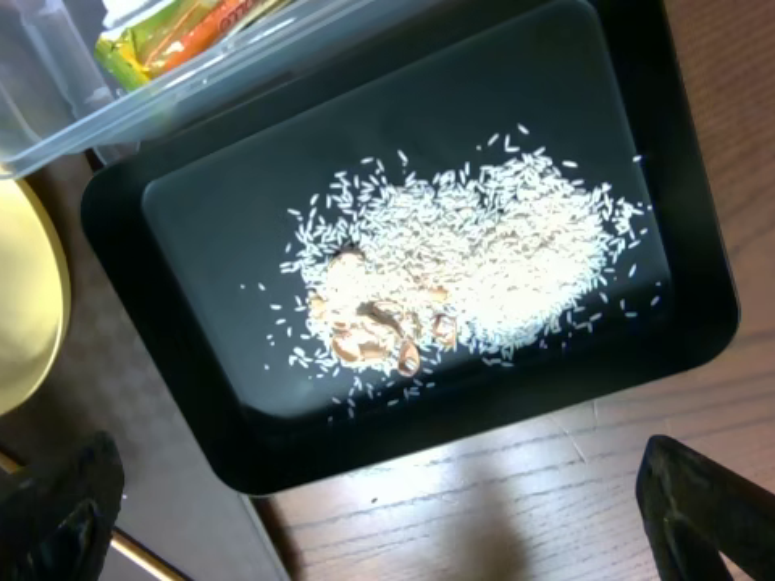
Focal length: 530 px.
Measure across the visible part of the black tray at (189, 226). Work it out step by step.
Actual span ~ 27.3 cm
Edges: (131, 316), (697, 146)
Span in pixels = sqrt((697 - 131)**2 + (316 - 146)**2) = 591 px
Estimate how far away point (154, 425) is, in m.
0.32
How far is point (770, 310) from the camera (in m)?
0.27
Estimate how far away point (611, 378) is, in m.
0.27
